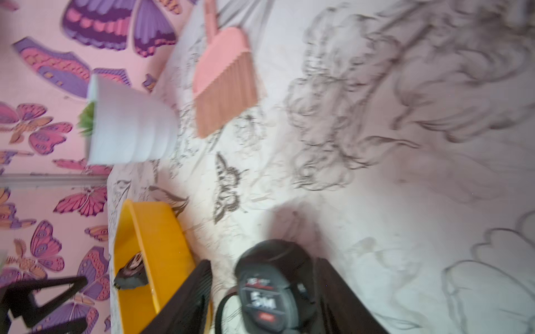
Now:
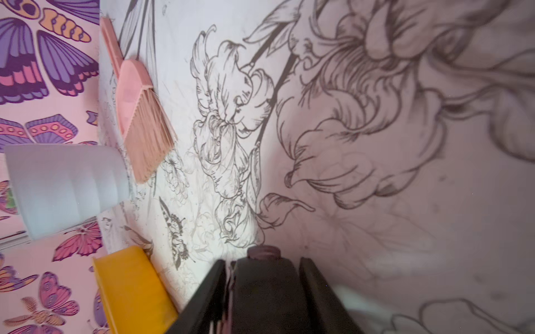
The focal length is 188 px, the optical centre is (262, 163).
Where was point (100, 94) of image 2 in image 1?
[171, 60]
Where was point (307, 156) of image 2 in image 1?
[422, 102]
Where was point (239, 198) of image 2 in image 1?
[329, 144]
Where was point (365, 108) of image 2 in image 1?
[494, 63]
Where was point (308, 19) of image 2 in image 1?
[449, 1]
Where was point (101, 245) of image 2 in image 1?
[102, 210]
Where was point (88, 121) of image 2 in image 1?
[144, 83]
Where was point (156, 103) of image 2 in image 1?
[251, 65]
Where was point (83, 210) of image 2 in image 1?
[137, 152]
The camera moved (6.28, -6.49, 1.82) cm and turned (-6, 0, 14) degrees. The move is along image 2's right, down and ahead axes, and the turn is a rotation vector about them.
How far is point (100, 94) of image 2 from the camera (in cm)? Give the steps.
Same point in image 1: (171, 60)
Lens distortion: small, but non-square pixels can throw off triangulation
Depth by eye ≈ 33.7 cm
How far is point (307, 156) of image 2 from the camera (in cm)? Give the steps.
Same point in image 1: (422, 102)
Lens distortion: small
With the camera's turn undone = (422, 102) rotated by (6, 0, -14) degrees = (407, 40)
Parallax in y = 40 − 156 = -116 px
Pixels from centre = 40 − 163 = -123 px
Depth = (focal length × move down − pixels from centre × move ahead) ÷ parallax = (188 × (-6.49) − (-123) × 1.82) ÷ (-116) = (-1220.12 − (-223.86)) ÷ (-116) = -996.26 ÷ (-116) = 8.6 cm
